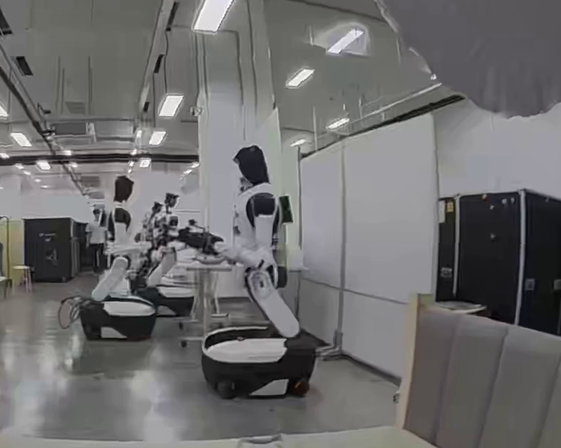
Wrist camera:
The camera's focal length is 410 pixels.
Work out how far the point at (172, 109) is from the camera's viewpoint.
about 704 cm
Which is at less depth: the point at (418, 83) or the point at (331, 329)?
the point at (331, 329)
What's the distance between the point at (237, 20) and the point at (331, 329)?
about 493 cm
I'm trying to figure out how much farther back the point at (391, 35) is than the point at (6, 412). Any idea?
about 609 cm
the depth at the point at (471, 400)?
about 87 cm
